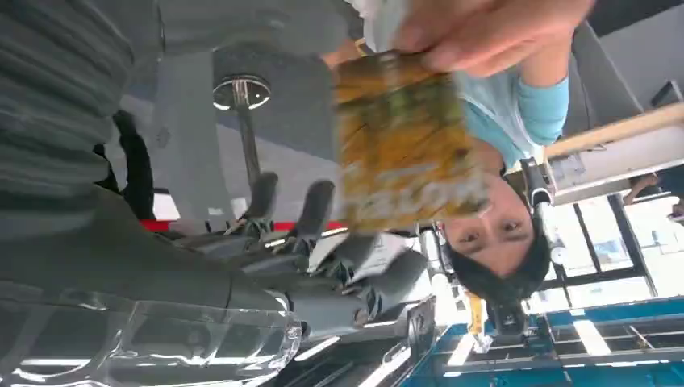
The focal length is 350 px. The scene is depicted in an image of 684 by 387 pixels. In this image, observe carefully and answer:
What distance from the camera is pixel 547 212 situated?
5.893 ft

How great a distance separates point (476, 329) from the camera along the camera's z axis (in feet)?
5.953

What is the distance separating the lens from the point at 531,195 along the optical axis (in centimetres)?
183.4

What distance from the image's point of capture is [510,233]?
58.0 centimetres
